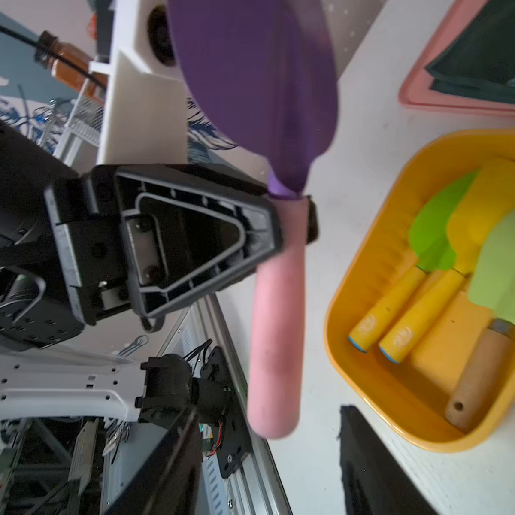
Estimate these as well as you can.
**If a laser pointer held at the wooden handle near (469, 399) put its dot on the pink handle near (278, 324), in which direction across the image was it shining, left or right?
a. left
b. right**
a

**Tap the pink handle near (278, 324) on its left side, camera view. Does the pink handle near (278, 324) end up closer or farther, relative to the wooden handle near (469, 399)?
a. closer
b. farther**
a

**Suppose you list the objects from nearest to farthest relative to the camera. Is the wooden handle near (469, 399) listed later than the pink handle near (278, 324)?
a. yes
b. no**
a

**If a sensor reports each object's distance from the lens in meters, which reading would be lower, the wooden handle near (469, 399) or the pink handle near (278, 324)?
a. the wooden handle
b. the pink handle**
b

